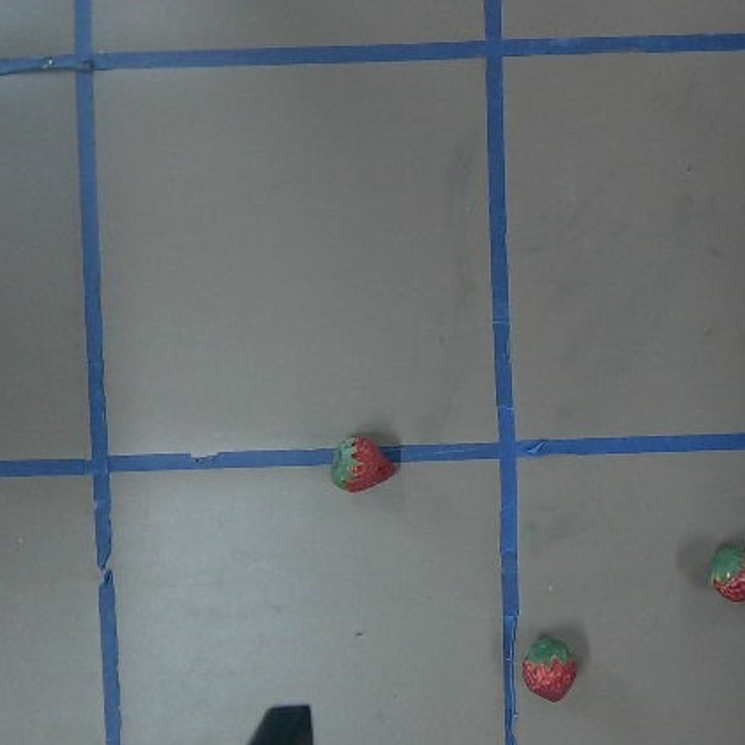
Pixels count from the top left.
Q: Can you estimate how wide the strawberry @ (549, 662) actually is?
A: about 3.0 cm
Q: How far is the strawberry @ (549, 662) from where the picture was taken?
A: about 47.6 cm
